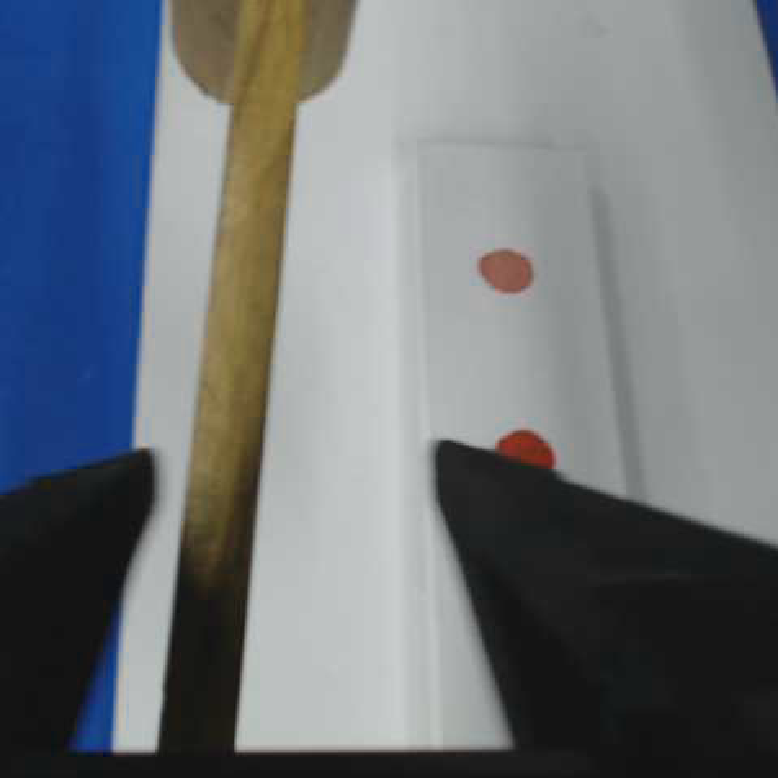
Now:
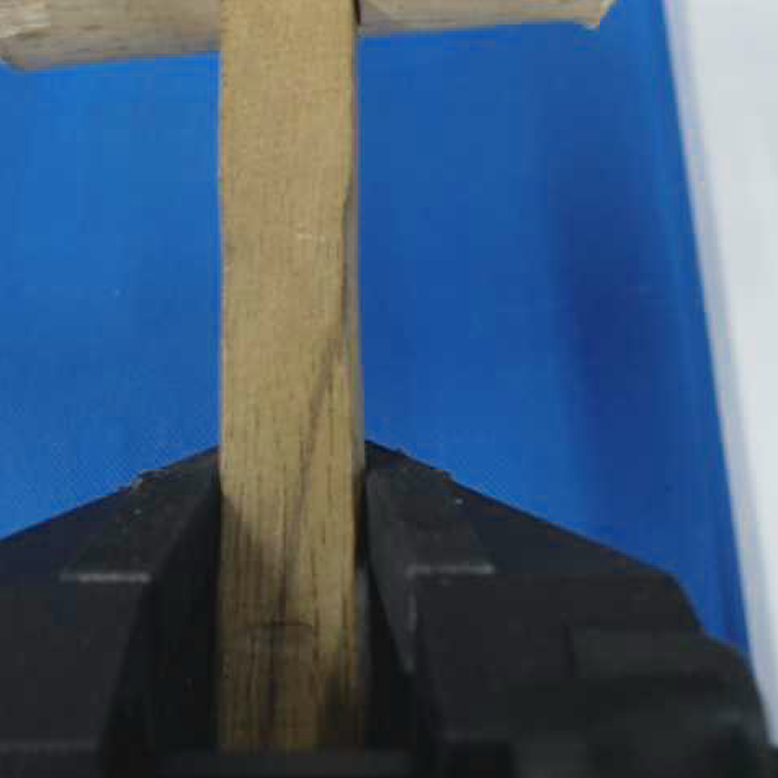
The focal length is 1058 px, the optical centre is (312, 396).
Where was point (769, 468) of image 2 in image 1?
[153, 583]
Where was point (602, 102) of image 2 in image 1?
[82, 275]
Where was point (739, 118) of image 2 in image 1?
[184, 295]
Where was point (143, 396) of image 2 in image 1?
out of view
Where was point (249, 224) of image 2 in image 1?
moved
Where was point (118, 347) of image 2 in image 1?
out of view
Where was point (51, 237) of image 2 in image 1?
out of view
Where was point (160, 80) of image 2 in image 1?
out of view
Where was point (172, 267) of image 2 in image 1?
out of view
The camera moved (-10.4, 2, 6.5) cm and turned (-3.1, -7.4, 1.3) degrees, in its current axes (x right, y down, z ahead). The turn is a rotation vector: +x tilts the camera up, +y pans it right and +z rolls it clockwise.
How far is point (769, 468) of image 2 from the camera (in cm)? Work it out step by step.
In image 1: (153, 583)
Lens distortion: small
With the camera's turn undone = (153, 583) rotated by (3.1, 7.4, -1.3) degrees = (295, 525)
Parallax in x = 295 - 769 = -474 px
Pixels from centre = 295 - 312 = -17 px
Depth = (focal length * move right - pixels from centre * move ahead) / parallax = (1058 * (-10.4) - (-17) * 6.5) / (-474) = (-11003.2 - (-110.5)) / (-474) = -10892.7 / (-474) = 23.0 cm
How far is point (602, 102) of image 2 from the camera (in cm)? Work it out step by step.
In image 1: (82, 275)
Lens distortion: small
With the camera's turn undone = (82, 275) rotated by (3.1, 7.4, -1.3) degrees = (218, 223)
Parallax in x = 218 - 602 = -384 px
Pixels from centre = 218 - 312 = -94 px
Depth = (focal length * move right - pixels from centre * move ahead) / parallax = (1058 * (-10.4) - (-94) * 6.5) / (-384) = (-11003.2 - (-611)) / (-384) = -10392.2 / (-384) = 27.1 cm
